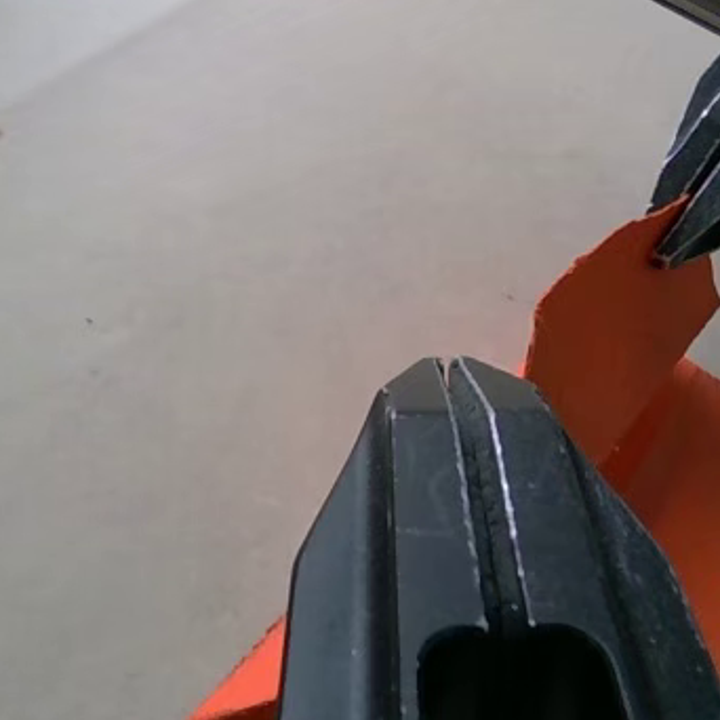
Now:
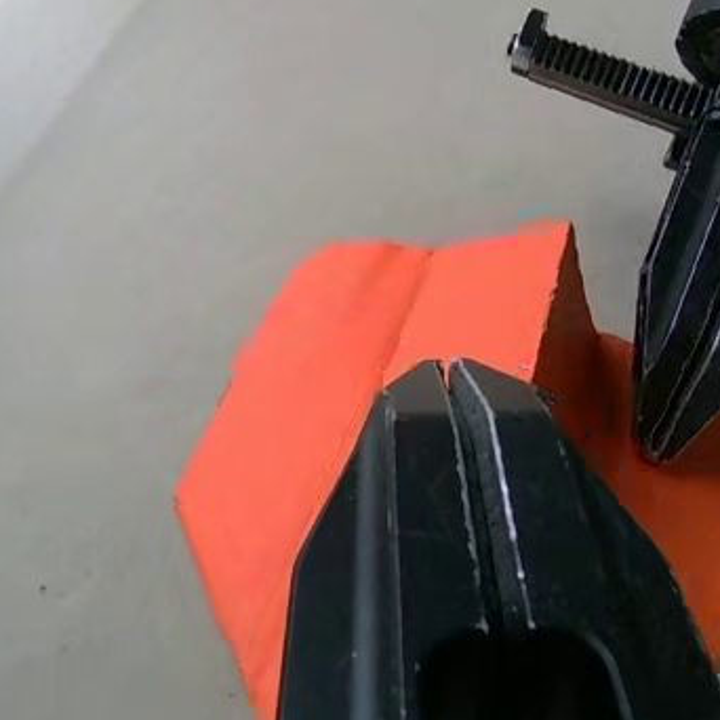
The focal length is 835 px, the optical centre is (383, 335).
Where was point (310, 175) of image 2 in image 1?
[415, 102]
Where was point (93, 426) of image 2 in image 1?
[173, 223]
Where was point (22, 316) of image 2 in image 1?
[137, 125]
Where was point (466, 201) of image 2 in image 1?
[543, 163]
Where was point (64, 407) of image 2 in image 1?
[152, 201]
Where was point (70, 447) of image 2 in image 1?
[148, 231]
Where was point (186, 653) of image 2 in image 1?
[198, 411]
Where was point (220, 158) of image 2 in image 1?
[341, 65]
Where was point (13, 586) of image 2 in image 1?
[69, 314]
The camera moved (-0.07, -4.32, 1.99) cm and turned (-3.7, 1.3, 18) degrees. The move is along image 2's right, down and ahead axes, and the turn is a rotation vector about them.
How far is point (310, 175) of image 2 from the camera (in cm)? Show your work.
Match in image 1: (415, 102)
Lens distortion: small
Corrected for the turn = (415, 102) rotated by (3.7, -1.3, -18) degrees = (313, 48)
Disparity in y = 48 − 175 = -127 px
Pixels from centre = 48 − 335 = -287 px
Depth = (focal length × move down − pixels from centre × move ahead) / disparity = (835 × (-4.32) − (-287) × 1.99) / (-127) = (-3607.2 − (-571.13)) / (-127) = -3036.07 / (-127) = 23.9 cm
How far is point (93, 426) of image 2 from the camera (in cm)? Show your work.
Match in image 1: (173, 223)
Lens distortion: small
Corrected for the turn = (173, 223) rotated by (3.7, -1.3, -18) degrees = (118, 242)
Disparity in y = 242 − 426 = -184 px
Pixels from centre = 242 − 335 = -93 px
Depth = (focal length × move down − pixels from centre × move ahead) / disparity = (835 × (-4.32) − (-93) × 1.99) / (-184) = (-3607.2 − (-185.07)) / (-184) = -3422.13 / (-184) = 18.6 cm
